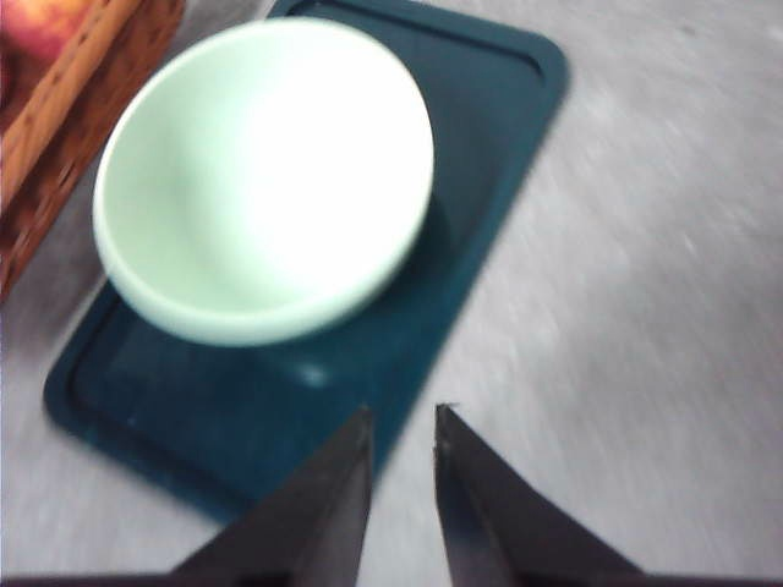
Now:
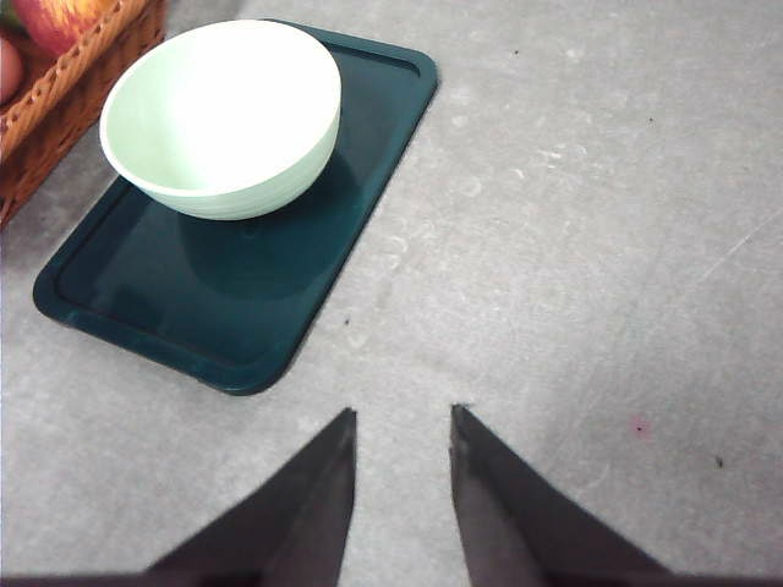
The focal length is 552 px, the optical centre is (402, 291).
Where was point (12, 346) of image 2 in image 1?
[27, 464]
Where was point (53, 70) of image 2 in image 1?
[29, 107]
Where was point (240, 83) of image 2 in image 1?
[288, 106]
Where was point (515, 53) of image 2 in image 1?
[689, 32]
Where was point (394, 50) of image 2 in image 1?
[505, 31]
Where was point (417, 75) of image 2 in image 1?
[538, 74]
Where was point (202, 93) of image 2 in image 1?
[237, 122]
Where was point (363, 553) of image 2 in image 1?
out of view
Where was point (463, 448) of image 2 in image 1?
on the gripper
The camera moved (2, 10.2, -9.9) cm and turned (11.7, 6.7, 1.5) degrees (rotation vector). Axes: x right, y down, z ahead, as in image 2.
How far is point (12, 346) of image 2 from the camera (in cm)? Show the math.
Same point in image 1: (27, 464)
Lens distortion: small
With the camera's turn undone = (27, 464) rotated by (-11.7, -6.7, -1.5) degrees = (-115, 637)
Parallax in y = 637 - 346 = 291 px
Pixels from centre = 637 - 291 = 346 px
Depth = (focal length × move down - pixels from centre × move ahead) / parallax = (552 × 10.2 - 346 × (-9.9)) / 291 = (5630.4 - (-3425.4)) / 291 = 9055.8 / 291 = 31.1 cm
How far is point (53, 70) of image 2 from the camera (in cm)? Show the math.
Same point in image 1: (29, 107)
Lens distortion: small
With the camera's turn undone = (29, 107) rotated by (-11.7, -6.7, -1.5) degrees = (-56, 226)
Parallax in y = 226 - 70 = 156 px
Pixels from centre = 226 - 291 = -65 px
Depth = (focal length × move down - pixels from centre × move ahead) / parallax = (552 × 10.2 - (-65) × (-9.9)) / 156 = (5630.4 - 643.5) / 156 = 4986.9 / 156 = 32.0 cm
